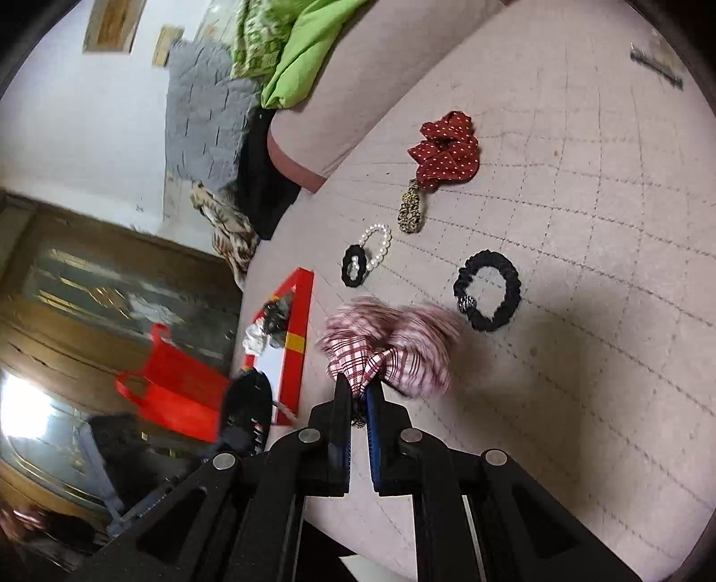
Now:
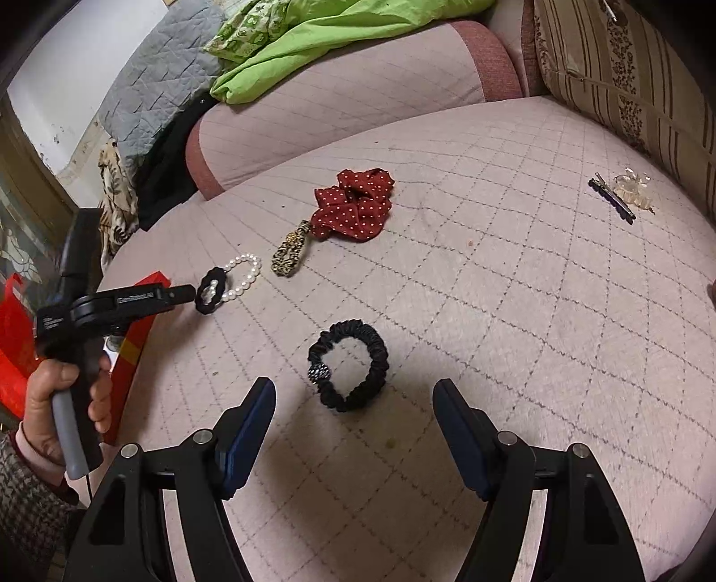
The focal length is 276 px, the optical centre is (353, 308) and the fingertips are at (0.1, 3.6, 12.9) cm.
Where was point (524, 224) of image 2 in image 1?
[593, 119]
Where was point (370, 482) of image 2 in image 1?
[523, 389]
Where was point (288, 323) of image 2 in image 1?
[430, 271]
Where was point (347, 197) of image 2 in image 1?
[438, 146]
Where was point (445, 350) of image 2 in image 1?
[562, 257]
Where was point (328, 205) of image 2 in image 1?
[425, 160]
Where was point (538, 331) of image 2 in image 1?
[634, 221]
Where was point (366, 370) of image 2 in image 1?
[503, 292]
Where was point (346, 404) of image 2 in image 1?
[493, 324]
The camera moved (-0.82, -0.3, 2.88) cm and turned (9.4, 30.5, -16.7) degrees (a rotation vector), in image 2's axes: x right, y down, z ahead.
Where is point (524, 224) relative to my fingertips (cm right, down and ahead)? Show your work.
Match in image 1: (593, 119)
Lens distortion: too large to triangulate
Depth by eye: about 17.7 cm
Right of the camera: about 13.3 cm
Down from the camera: about -6.6 cm
Offset = (right, down, depth) - fingertips = (13.3, -6.6, 17.7) - (0.1, 3.6, 12.9) = (13.2, -10.2, 4.8) cm
Between the fingers? no
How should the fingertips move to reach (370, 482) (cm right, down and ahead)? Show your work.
Match in image 1: (523, 389)
Lens distortion: too large to triangulate
Depth by eye: about 12.1 cm
Right of the camera: about 0.8 cm
Down from the camera: about 8.9 cm
Offset = (right, down, depth) - fingertips = (0.8, 8.9, 12.1) - (0.1, 3.6, 12.9) = (0.7, 5.3, -0.8) cm
Between the fingers? no
